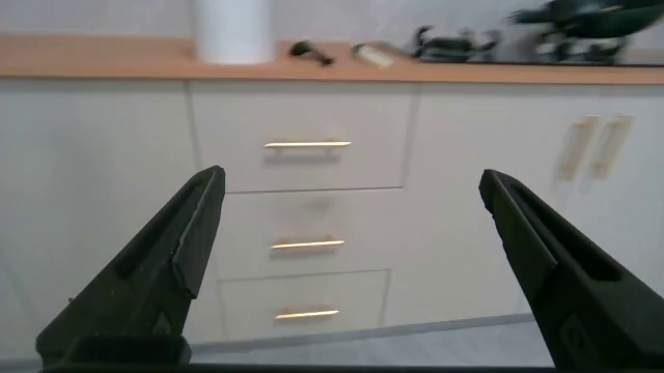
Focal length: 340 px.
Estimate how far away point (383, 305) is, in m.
0.84
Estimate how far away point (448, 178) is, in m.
0.68
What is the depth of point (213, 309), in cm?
78.0
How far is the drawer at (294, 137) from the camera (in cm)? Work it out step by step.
Real span ≈ 36.7 cm
Edges: (198, 137), (406, 137)
Span in pixels = 406 - 198 = 208 px
Distance from the camera = focal length * real span / span in pixels = 340 * 36.7 / 208 = 60.0 cm
